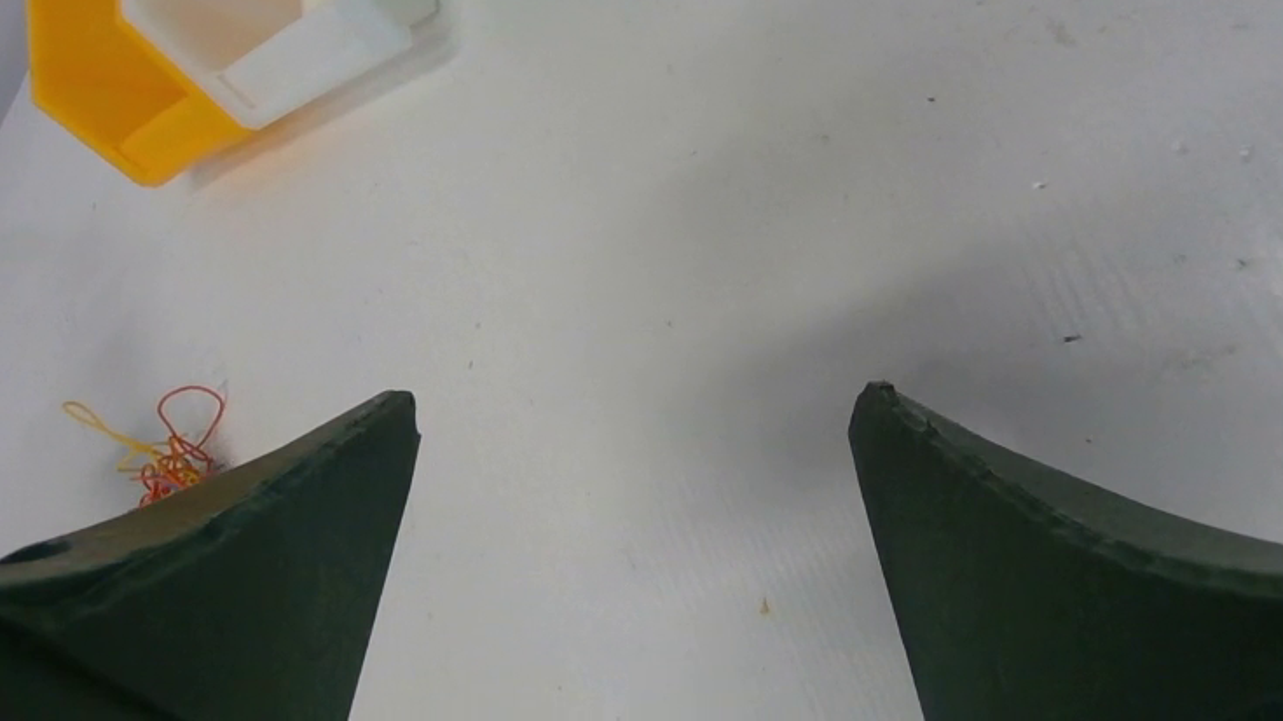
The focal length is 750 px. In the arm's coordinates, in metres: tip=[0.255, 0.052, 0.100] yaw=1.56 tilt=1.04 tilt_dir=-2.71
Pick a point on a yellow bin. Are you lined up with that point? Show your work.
Yellow bin: at (117, 93)
Spot straight below the gripper: (815, 364)
Offset right in the picture ≈ -0.384 m
Offset up in the picture ≈ 0.138 m
Picture right, in the arm's axes = (cos(yaw), sin(yaw)) = (cos(1.56), sin(1.56)) = (0.011, 1.000)
Picture up, in the arm's axes = (-sin(yaw), cos(yaw)) = (-1.000, 0.011)
Move = offset right × picture right + offset up × picture up = -0.384 × (0.011, 1.000) + 0.138 × (-1.000, 0.011) = (-0.142, -0.382) m
Target = tip + move = (0.255, 0.052) + (-0.142, -0.382) = (0.113, -0.330) m
Length of the move = √((-0.142)² + (-0.382)²) = 0.408 m
Lined up (within 0.02 m)? 0.408 ≥ 0.02, so no
